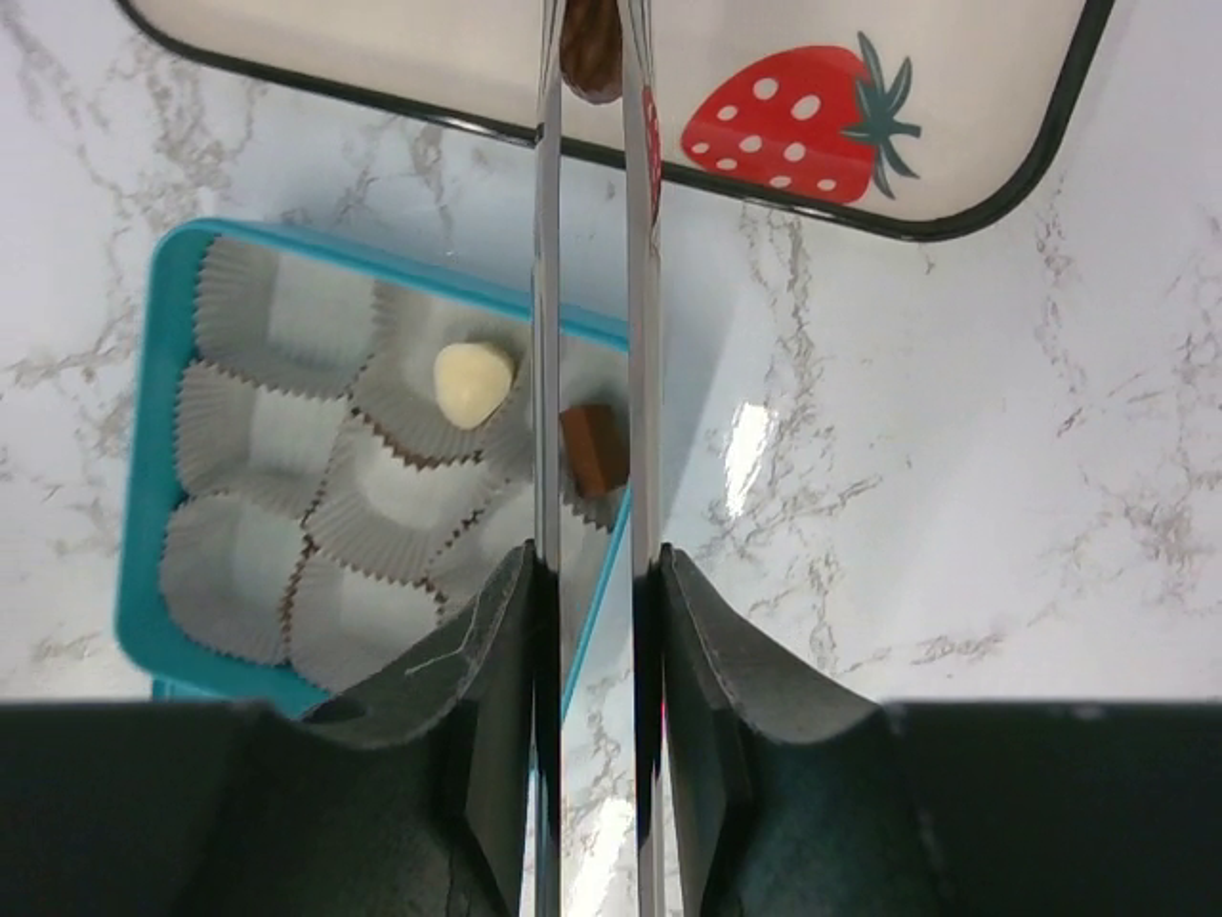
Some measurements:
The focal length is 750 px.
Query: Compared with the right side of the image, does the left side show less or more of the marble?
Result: Less.
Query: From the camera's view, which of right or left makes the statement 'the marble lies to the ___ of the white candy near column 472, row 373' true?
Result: Right.
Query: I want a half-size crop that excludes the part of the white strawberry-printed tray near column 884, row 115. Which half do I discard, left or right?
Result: Right.
